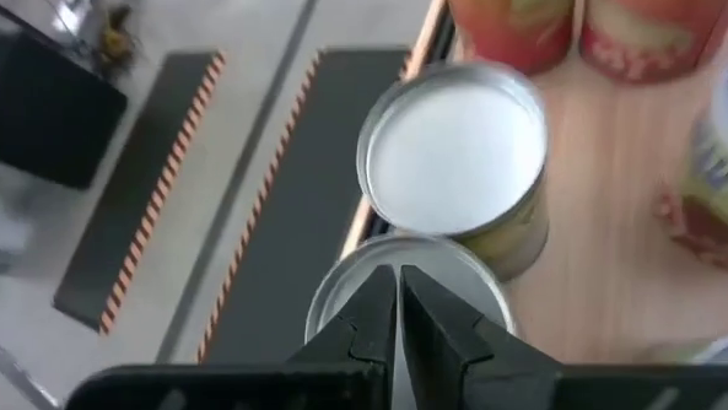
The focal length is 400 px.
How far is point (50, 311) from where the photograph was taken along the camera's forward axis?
1.900 metres

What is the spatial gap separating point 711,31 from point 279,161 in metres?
1.502

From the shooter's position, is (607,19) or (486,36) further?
(486,36)

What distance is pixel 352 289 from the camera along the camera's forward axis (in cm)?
13.9

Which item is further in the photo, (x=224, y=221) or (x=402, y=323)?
(x=224, y=221)

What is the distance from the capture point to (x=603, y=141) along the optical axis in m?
0.213

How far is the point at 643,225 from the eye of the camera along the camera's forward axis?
192 millimetres

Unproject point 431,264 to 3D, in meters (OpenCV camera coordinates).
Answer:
(0.022, 0.019, 0.129)

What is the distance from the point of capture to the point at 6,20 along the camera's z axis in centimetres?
228.7

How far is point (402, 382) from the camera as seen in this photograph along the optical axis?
119mm

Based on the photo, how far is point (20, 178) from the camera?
2413mm

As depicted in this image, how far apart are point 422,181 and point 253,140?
5.510 ft

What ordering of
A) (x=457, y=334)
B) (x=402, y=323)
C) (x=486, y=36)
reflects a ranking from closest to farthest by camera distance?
(x=457, y=334), (x=402, y=323), (x=486, y=36)

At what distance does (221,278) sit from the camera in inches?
60.50

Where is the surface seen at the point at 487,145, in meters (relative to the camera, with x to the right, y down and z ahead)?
(0.042, -0.020, 0.137)

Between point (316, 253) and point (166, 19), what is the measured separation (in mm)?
1903

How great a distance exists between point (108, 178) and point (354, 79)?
4.678 ft

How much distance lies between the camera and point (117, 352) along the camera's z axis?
1.635 m

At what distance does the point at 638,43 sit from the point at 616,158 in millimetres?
56

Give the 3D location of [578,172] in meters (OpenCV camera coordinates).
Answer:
(0.115, -0.017, 0.213)

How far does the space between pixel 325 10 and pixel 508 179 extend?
6.327 feet

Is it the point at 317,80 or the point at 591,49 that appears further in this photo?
the point at 317,80

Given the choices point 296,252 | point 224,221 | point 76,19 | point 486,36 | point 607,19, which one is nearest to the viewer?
point 607,19
